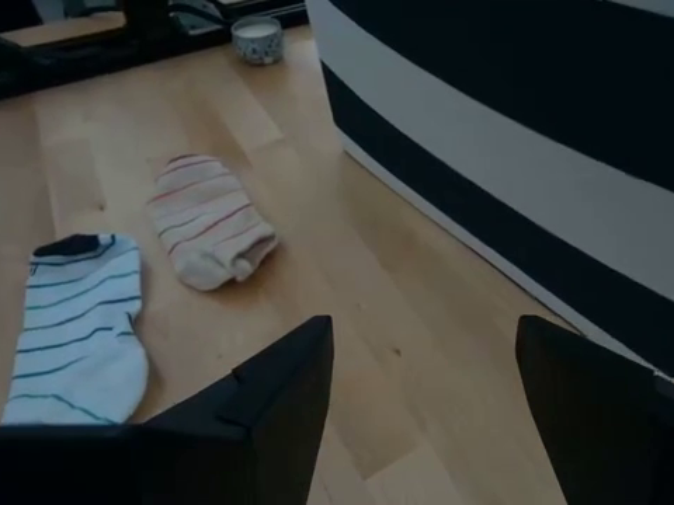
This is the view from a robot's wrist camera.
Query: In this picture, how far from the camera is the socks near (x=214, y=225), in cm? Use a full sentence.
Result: The socks near (x=214, y=225) has a depth from the camera of 35.3 cm.
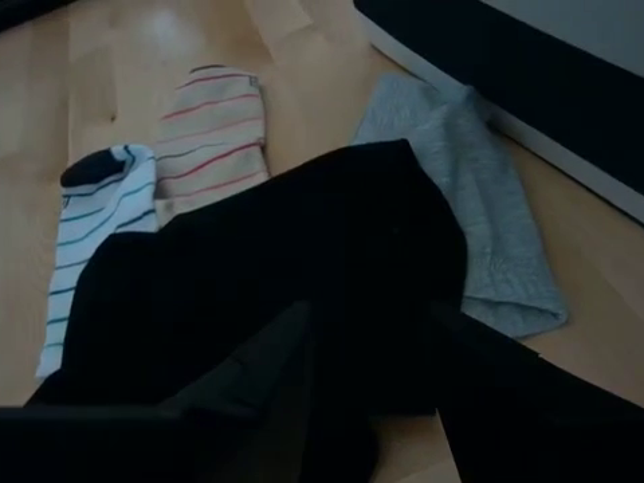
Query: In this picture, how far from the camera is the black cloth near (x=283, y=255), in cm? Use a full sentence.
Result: The black cloth near (x=283, y=255) has a depth from the camera of 19.0 cm.
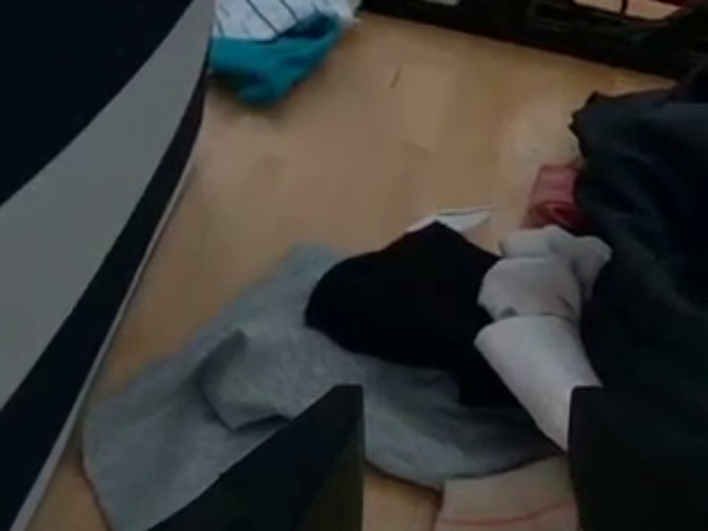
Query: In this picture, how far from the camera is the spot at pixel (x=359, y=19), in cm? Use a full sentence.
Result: The spot at pixel (x=359, y=19) has a depth from the camera of 62.6 cm.
